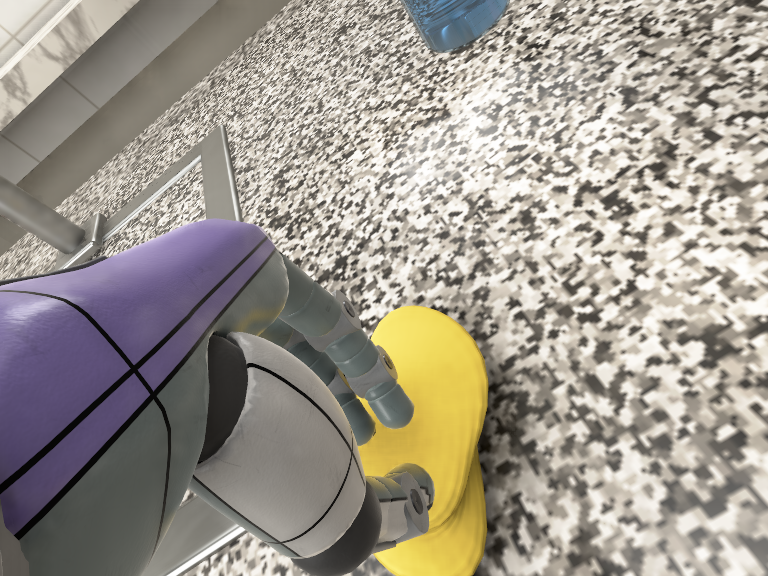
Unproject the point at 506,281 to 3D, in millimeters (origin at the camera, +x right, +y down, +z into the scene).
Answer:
(63, -3, 265)

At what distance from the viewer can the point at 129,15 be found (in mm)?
1008

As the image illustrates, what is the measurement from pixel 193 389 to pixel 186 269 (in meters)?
0.027

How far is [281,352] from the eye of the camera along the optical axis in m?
0.096

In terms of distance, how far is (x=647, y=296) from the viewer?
22.1 cm

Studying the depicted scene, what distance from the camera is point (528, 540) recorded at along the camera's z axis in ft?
0.639

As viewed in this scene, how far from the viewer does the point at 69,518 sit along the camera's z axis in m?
0.054

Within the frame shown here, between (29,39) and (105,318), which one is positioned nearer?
(105,318)

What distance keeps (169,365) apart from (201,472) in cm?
2.4

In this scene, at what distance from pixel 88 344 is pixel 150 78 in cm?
137.3

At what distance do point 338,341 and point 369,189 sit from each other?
0.727 feet

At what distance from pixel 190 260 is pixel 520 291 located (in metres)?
0.191

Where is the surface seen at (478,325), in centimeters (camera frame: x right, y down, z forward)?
(4.7, 1.9, 26.0)

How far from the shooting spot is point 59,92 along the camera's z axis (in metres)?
1.055

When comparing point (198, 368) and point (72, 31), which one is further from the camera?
point (72, 31)

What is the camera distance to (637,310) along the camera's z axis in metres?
0.220

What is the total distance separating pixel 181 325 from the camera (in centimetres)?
8.0

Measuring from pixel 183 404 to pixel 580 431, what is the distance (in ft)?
0.576

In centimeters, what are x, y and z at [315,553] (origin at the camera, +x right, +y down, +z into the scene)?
(-1.4, 5.3, 10.3)

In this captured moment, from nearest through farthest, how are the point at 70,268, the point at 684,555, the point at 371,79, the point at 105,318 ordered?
the point at 105,318
the point at 70,268
the point at 684,555
the point at 371,79

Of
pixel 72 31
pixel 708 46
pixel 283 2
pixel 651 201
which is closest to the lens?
pixel 651 201

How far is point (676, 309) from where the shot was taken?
211mm

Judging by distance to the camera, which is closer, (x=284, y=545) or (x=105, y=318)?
(x=105, y=318)
